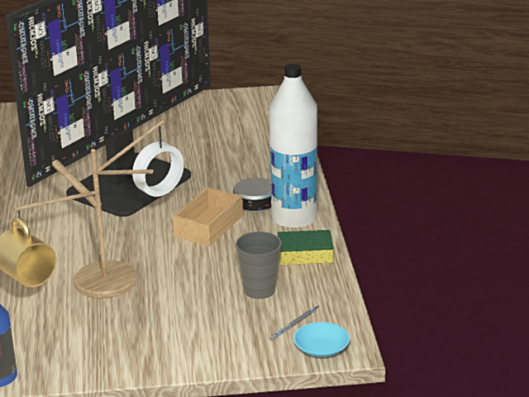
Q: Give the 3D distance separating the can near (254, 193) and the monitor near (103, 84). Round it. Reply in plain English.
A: Straight line: 0.4 metres.
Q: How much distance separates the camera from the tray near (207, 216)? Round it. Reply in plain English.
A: Depth: 2.5 metres.
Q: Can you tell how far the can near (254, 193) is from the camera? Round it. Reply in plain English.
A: Roughly 2.5 metres from the viewpoint.
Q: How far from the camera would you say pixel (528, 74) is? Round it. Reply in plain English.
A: That's 4.5 metres.
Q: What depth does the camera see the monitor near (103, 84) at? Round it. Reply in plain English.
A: The depth is 2.5 metres.
